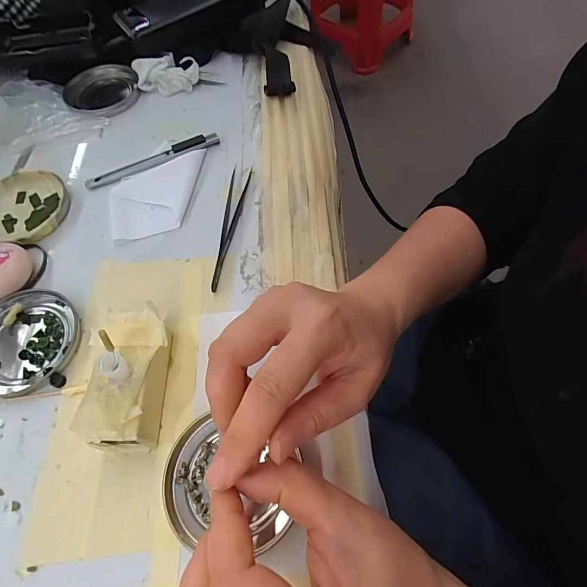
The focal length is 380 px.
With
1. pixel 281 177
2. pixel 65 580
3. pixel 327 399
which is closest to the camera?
pixel 327 399

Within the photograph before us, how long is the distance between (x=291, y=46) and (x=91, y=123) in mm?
230

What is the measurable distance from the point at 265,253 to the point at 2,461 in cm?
22.0

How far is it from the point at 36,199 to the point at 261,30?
0.963ft

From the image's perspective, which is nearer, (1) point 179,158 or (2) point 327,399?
(2) point 327,399

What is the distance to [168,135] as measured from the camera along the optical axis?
37.0 centimetres

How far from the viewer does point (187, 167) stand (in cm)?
34.1

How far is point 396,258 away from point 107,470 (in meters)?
0.245

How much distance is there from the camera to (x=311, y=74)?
40.2 cm

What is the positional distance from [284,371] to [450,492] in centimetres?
25.5

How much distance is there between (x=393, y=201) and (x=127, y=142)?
4.769 ft

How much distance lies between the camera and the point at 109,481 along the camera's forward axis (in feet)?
0.744

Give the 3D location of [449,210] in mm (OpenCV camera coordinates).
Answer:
(137, -73, 330)

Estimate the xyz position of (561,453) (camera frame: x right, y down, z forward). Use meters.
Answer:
(0.147, 0.088, 0.206)

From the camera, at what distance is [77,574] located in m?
0.206

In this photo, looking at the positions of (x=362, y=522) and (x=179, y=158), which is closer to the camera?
(x=362, y=522)

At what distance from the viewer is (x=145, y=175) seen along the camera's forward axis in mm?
339

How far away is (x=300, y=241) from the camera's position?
302 millimetres

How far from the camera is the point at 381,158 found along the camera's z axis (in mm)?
1571

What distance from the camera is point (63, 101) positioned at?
1.281ft

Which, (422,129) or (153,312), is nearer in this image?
(153,312)

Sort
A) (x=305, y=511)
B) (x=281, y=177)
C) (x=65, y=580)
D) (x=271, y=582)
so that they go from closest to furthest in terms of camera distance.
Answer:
(x=271, y=582), (x=305, y=511), (x=65, y=580), (x=281, y=177)

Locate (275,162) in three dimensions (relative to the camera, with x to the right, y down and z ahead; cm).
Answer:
(-1.6, -11.7, 33.5)
